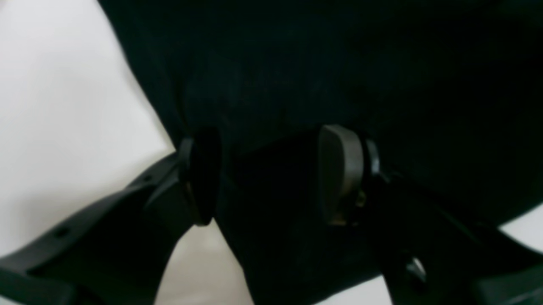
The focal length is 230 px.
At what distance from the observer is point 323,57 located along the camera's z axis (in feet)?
0.399

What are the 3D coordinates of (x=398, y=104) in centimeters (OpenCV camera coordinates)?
(6.3, -2.6, 11.8)

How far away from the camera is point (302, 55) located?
122 mm

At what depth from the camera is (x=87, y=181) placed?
0.571 feet

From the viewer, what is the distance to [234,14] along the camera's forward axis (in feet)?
0.446

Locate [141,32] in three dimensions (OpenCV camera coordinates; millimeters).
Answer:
(-88, -80, 150)

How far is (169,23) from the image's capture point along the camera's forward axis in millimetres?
146

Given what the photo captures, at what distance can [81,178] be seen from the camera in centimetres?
17.4

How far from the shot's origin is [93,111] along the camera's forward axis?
0.542ft

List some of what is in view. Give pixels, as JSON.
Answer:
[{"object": "shirt", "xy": [271, 220]}]

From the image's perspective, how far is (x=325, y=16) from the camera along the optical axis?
0.129m
